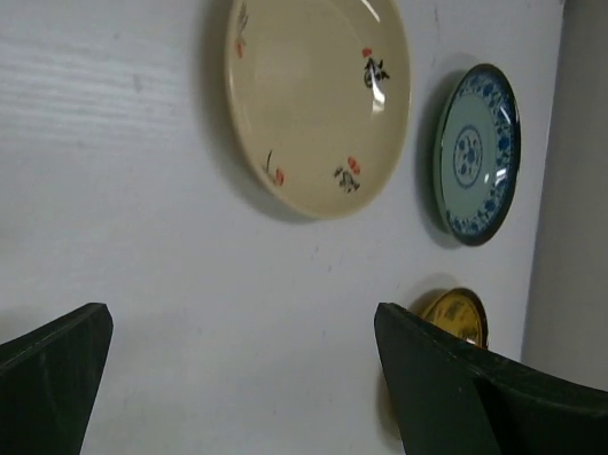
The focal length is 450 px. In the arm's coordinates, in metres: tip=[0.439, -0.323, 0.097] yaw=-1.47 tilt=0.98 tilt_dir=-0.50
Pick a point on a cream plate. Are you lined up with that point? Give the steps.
Cream plate: at (318, 96)
Where the gripper would land, going straight down: (139, 282)
Gap right in the picture: about 0.112 m
Gap up in the picture: about 0.097 m
Picture right, in the arm's axes = (cos(yaw), sin(yaw)) = (cos(-1.47), sin(-1.47)) = (0.101, -0.995)
Picture up, in the arm's axes = (-sin(yaw), cos(yaw)) = (0.995, 0.101)
Move = gap right * picture right + gap up * picture up = 0.112 * (0.101, -0.995) + 0.097 * (0.995, 0.101) = (0.108, -0.102) m
New position = tip + move = (0.439, -0.323) + (0.108, -0.102) = (0.547, -0.425) m
Length of the move = sqrt(0.108^2 + (-0.102)^2) = 0.149 m
Lined up (within 0.02 m)? 0.149 >= 0.02, so no
